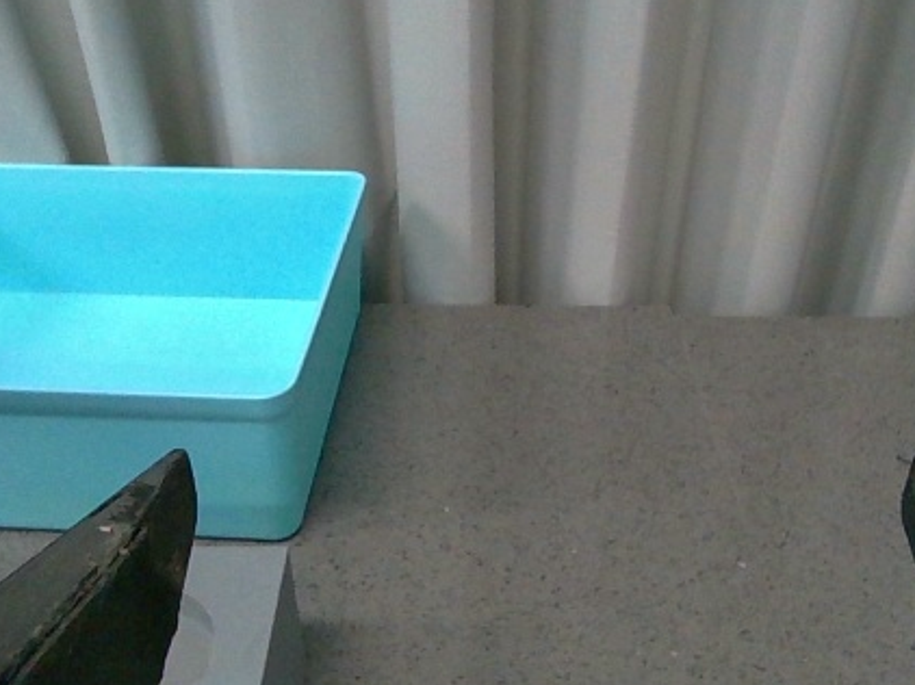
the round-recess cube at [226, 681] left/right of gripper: left
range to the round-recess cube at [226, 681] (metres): 0.28
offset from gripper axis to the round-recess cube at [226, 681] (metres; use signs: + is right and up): (-0.09, -0.19)
